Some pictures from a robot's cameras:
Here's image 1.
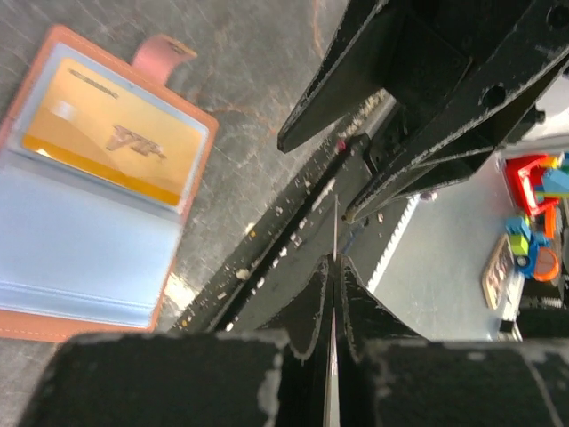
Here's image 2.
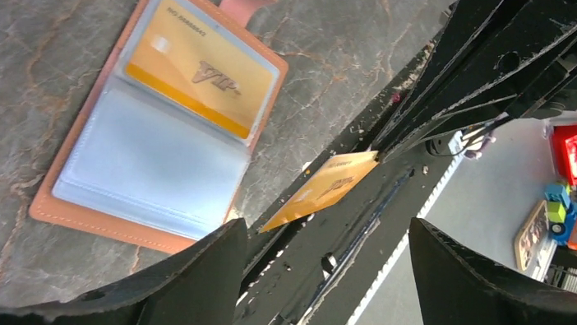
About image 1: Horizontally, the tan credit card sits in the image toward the left.
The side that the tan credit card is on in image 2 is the left.
